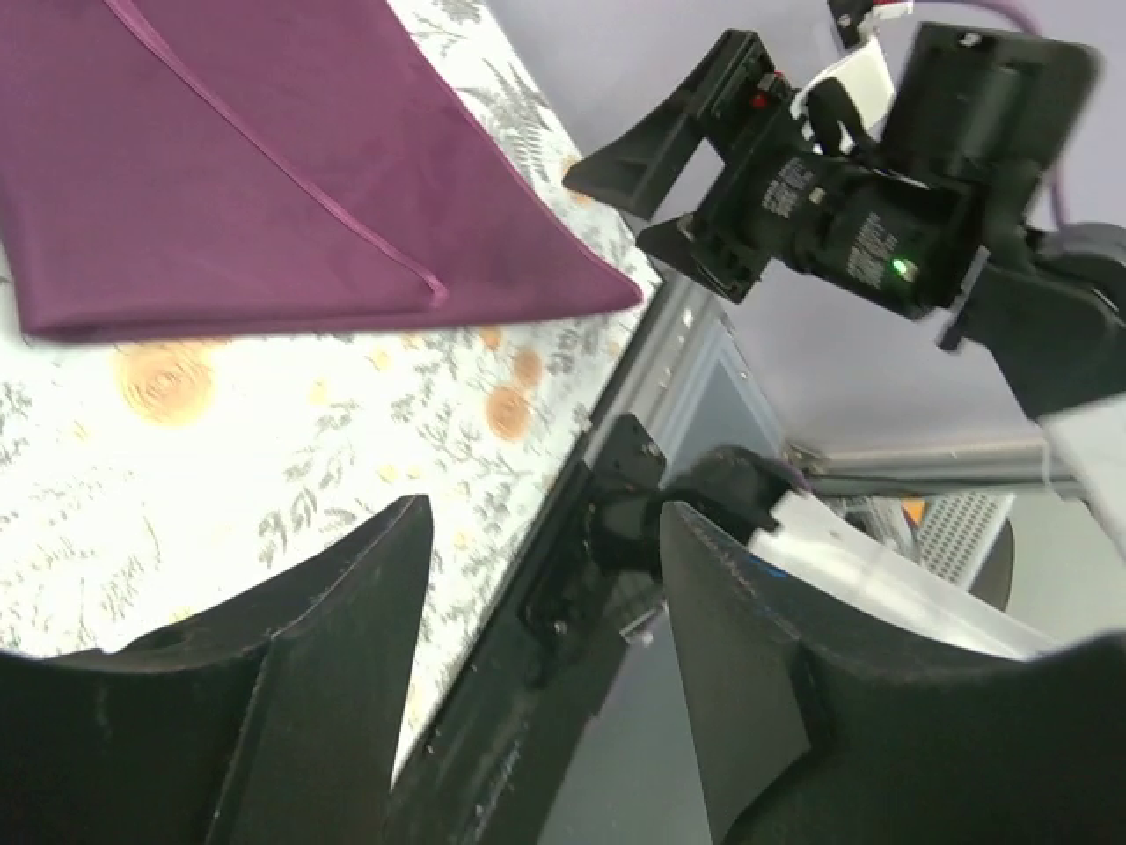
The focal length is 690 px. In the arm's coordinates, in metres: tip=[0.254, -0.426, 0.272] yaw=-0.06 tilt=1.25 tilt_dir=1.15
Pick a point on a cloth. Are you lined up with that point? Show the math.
Cloth: pixel (224, 166)
Spot straight below the gripper: (156, 545)
Offset right in the image ≈ 0.006 m
Offset up in the image ≈ 0.195 m
Image right, in the arm's axes = (cos(yaw), sin(yaw)) = (cos(-0.06), sin(-0.06)) = (0.998, -0.060)
Image up, in the arm's axes = (-sin(yaw), cos(yaw)) = (0.060, 0.998)
Move = offset right × image right + offset up × image up = 0.006 × (0.998, -0.060) + 0.195 × (0.060, 0.998) = (0.018, 0.194) m
Goal = tip + move = (0.254, -0.426) + (0.018, 0.194) = (0.272, -0.232) m
Length of the move = √(0.018² + 0.194²) = 0.195 m
Lined up (within 0.02 m)? 0.195 ≥ 0.02, so no
